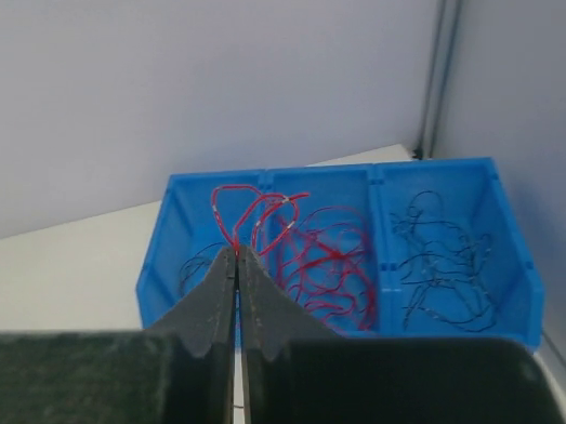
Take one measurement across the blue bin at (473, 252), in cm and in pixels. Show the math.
True span: about 15.1 cm
Opposite edges: (388, 262), (527, 250)
Span in pixels = sqrt((527 - 388)^2 + (262 - 250)^2) = 140 px
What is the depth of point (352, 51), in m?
0.630
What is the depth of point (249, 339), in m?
0.072
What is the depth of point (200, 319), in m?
0.084
